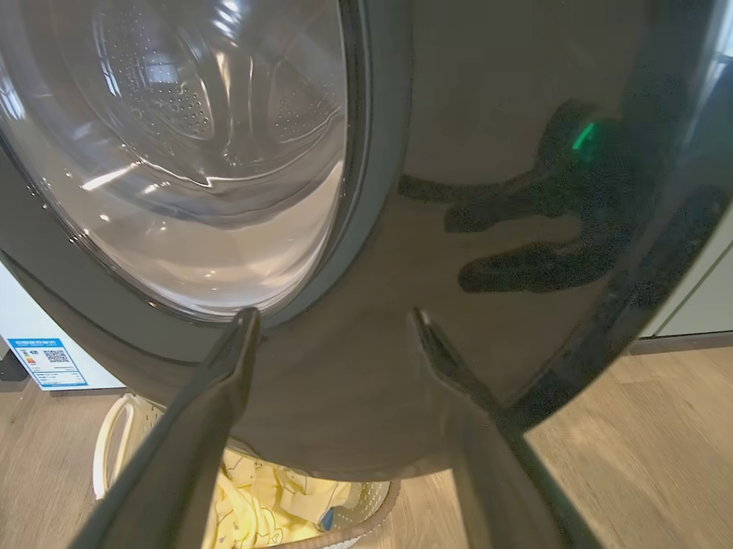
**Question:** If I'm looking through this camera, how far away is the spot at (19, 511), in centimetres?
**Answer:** Approximately 42.5 cm

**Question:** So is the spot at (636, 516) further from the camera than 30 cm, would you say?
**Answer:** Yes

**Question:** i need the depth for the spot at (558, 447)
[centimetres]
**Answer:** Approximately 60.5 cm

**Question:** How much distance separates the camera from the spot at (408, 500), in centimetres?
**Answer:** Approximately 50.8 cm

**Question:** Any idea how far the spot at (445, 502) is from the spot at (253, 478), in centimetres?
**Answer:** Approximately 26.0 cm

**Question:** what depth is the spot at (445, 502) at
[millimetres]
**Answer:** Approximately 514 mm

